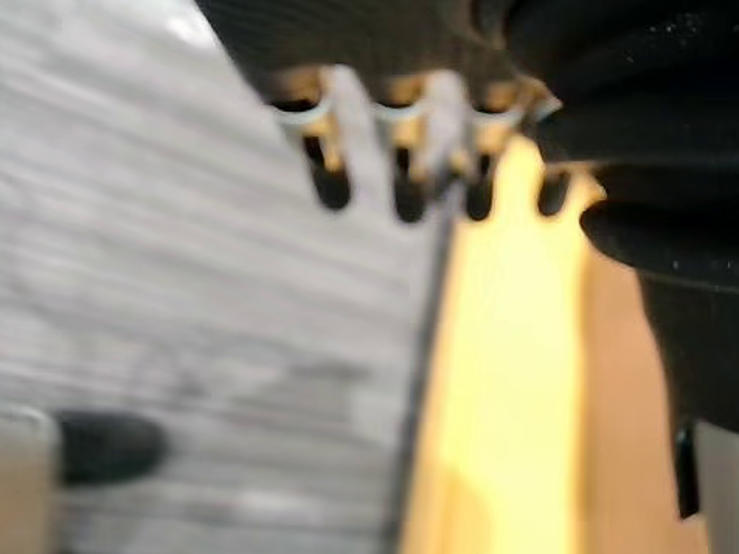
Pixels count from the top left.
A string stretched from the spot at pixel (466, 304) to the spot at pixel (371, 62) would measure 36.6 cm.
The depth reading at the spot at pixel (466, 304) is 44.1 cm.
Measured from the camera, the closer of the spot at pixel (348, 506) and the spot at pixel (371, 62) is the spot at pixel (371, 62).
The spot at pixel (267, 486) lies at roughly 49.8 cm from the camera.
